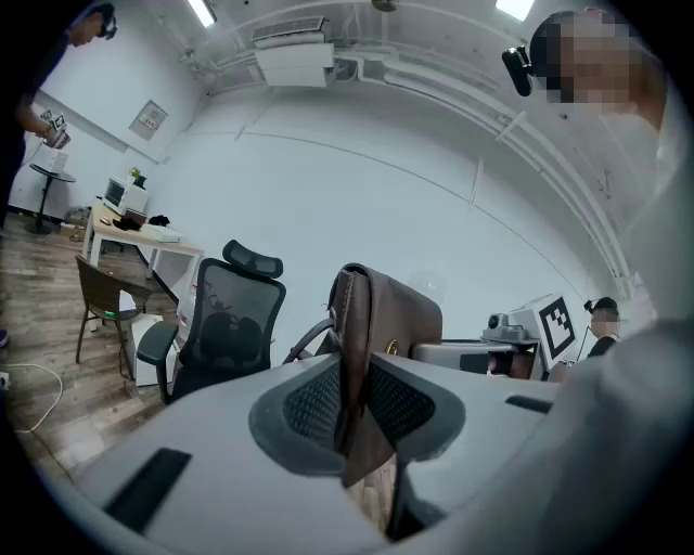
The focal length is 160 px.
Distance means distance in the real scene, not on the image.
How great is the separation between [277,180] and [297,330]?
1.323 meters

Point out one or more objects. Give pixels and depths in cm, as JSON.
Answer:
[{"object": "chair", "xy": [221, 324], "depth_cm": 68.6}]

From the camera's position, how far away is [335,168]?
1263 millimetres

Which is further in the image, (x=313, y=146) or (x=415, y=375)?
(x=313, y=146)

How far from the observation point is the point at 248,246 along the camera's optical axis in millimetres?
1288

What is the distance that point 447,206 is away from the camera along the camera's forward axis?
117.1cm

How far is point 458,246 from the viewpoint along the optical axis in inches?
45.14

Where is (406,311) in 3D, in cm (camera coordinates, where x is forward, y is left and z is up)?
(13.8, -5.0, -3.3)

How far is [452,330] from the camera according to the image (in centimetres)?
111.6

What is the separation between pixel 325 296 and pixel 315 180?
3.214 ft

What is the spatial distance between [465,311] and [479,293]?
0.646 feet

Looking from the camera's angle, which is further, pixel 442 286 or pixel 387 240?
pixel 387 240

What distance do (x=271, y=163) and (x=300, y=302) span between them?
1.359 m

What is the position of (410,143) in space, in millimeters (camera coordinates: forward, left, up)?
(1224, -565, 1213)

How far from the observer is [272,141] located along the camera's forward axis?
1.337m

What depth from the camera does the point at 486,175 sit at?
115.2 cm

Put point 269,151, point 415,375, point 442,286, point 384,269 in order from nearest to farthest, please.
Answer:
1. point 415,375
2. point 442,286
3. point 384,269
4. point 269,151

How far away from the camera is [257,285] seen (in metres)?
0.922
